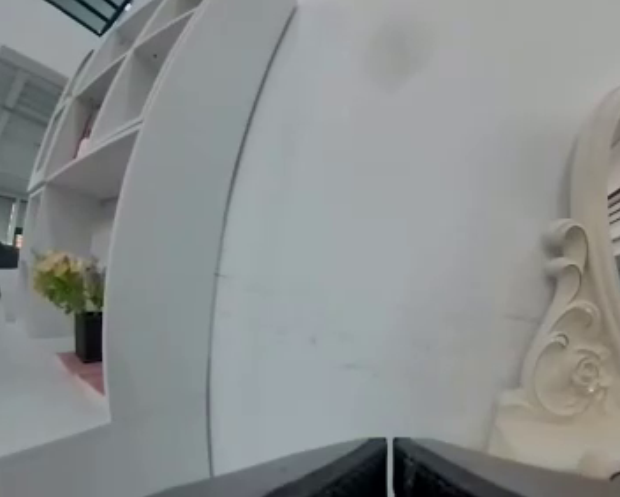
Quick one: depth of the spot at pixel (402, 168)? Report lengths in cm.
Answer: About 49 cm.
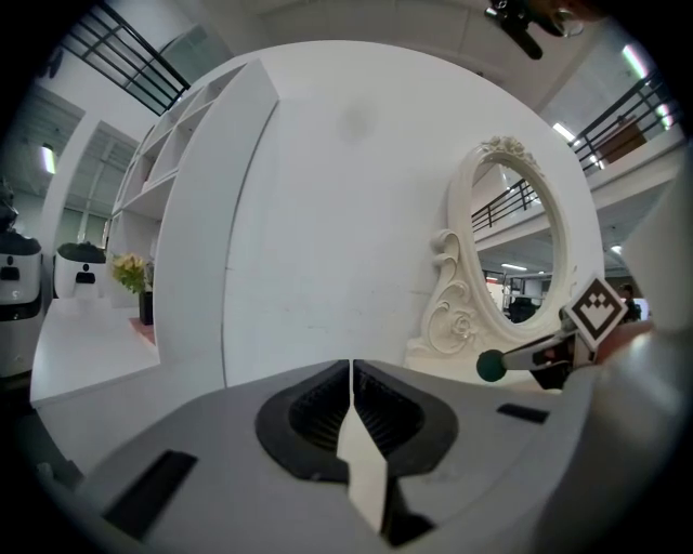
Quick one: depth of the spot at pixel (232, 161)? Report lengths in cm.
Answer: About 43 cm.
